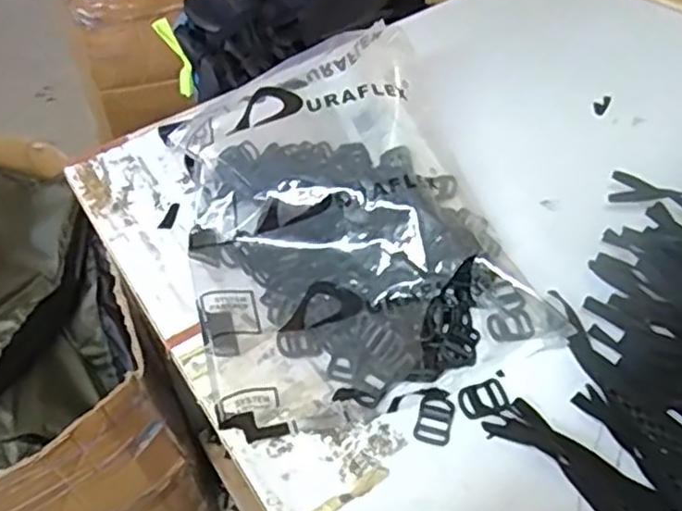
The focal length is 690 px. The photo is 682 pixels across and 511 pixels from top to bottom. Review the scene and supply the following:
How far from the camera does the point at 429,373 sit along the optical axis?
54.4cm

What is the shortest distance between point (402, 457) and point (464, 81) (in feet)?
1.44

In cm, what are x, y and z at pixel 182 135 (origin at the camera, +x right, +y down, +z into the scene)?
(-15.3, -11.6, 66.4)

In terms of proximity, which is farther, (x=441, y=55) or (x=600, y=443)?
(x=441, y=55)

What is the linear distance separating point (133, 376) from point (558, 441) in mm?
505

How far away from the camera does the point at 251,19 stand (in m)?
1.01

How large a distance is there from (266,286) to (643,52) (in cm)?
52.7

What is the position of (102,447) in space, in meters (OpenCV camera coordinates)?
(-0.288, 0.231, 0.837)

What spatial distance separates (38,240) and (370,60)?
59.2 cm

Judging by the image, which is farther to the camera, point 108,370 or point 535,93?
point 108,370

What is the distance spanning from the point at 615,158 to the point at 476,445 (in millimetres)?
357

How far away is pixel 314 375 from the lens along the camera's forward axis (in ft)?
1.82

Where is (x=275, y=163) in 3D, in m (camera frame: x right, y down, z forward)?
(-0.064, -0.090, 0.667)

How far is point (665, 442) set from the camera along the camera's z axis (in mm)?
498

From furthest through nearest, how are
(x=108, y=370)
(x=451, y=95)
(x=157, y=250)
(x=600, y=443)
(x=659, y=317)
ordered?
(x=108, y=370) > (x=451, y=95) > (x=157, y=250) > (x=659, y=317) > (x=600, y=443)

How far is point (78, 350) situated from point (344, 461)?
2.084ft

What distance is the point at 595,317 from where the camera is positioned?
0.57 m

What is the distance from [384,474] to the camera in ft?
1.66

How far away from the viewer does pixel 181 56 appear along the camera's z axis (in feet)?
3.65

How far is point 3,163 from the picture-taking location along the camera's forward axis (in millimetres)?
1078

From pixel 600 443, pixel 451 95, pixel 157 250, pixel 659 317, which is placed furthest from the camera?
pixel 451 95

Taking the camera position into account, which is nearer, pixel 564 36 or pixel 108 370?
pixel 564 36

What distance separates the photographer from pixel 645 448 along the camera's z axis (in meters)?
0.50
